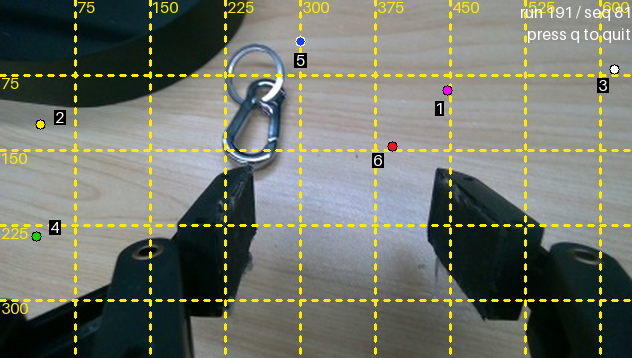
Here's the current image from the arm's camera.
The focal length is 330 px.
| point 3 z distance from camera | 15.7 centimetres |
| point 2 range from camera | 15.9 centimetres |
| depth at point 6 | 14.2 centimetres |
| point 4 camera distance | 13.0 centimetres |
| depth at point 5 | 17.8 centimetres |
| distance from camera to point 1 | 15.6 centimetres |
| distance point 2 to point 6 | 17.1 centimetres |
